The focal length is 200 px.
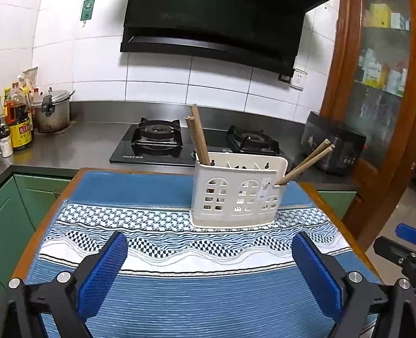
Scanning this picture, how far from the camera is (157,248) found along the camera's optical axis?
345 mm

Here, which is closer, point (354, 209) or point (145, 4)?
point (145, 4)

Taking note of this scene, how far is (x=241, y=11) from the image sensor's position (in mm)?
761

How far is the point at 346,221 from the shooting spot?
0.900m

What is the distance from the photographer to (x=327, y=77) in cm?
105.6

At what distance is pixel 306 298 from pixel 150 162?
596mm

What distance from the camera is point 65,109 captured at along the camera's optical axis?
0.816 meters

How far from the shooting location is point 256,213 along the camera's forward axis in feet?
1.366

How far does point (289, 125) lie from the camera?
116.4cm

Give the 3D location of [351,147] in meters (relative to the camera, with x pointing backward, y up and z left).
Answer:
(-0.751, 0.103, -0.641)

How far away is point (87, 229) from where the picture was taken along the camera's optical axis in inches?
13.68

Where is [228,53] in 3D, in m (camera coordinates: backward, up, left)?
(-0.888, 0.570, -0.099)

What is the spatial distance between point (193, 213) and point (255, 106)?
88.8 cm

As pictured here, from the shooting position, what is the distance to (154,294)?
26.1cm

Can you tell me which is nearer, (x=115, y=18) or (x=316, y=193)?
(x=316, y=193)

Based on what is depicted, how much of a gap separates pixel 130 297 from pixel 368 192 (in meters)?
1.073

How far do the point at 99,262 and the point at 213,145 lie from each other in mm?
836

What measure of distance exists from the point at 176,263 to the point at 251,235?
172mm

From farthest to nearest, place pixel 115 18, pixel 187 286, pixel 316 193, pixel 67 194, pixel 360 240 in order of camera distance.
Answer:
pixel 360 240 > pixel 115 18 > pixel 316 193 > pixel 67 194 > pixel 187 286

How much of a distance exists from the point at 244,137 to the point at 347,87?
766 millimetres

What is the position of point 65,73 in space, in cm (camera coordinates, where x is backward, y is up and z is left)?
(-83.9, 53.5, 78.8)

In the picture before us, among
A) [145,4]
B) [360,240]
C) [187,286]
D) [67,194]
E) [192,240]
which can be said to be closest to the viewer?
[187,286]
